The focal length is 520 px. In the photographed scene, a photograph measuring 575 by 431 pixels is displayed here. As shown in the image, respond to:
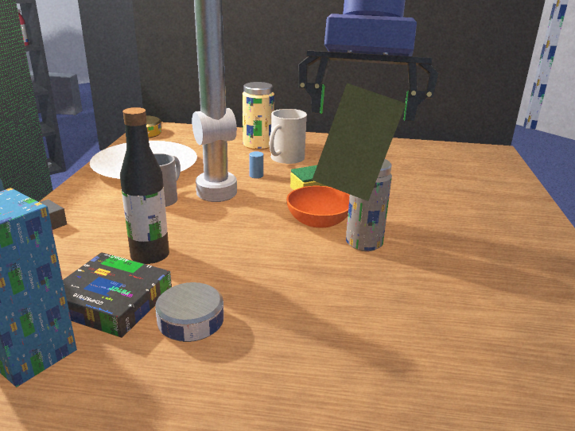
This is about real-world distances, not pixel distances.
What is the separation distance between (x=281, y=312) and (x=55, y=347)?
0.28m

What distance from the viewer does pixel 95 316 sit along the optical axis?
64.8cm

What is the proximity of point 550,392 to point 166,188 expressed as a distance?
2.228 ft

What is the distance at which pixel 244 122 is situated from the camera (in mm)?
1219

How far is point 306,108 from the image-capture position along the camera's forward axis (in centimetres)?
139.3

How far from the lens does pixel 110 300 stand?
0.66 meters

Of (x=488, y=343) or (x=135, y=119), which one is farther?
(x=135, y=119)

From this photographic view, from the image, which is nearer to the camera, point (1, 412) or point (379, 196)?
point (1, 412)

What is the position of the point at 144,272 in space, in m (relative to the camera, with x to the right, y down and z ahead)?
(-0.197, 0.078, 0.718)

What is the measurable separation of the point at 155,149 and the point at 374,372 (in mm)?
786

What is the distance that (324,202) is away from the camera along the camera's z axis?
965mm

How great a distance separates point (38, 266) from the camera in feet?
1.80

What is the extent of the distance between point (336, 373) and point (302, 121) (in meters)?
0.66

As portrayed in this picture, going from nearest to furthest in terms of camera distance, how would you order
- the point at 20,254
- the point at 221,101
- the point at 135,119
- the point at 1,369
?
the point at 20,254 < the point at 1,369 < the point at 135,119 < the point at 221,101

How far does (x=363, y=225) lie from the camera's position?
2.680ft

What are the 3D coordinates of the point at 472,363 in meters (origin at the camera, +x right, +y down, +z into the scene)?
(0.222, 0.177, 0.626)

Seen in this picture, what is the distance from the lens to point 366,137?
50.7cm
